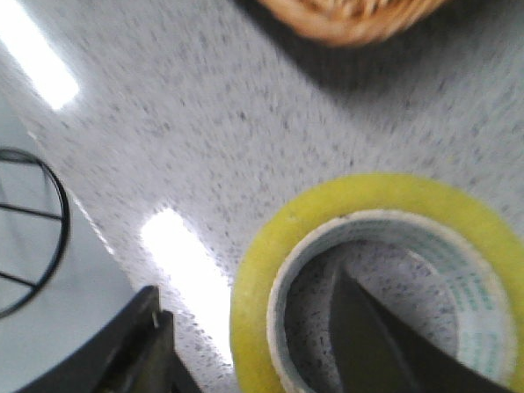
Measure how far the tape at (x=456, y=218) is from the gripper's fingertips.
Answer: 3.4 inches.
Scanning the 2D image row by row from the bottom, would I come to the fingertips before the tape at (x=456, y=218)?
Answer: Yes.
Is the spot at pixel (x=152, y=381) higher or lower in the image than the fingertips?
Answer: Lower.
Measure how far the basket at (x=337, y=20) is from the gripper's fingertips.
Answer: 4.5 inches.
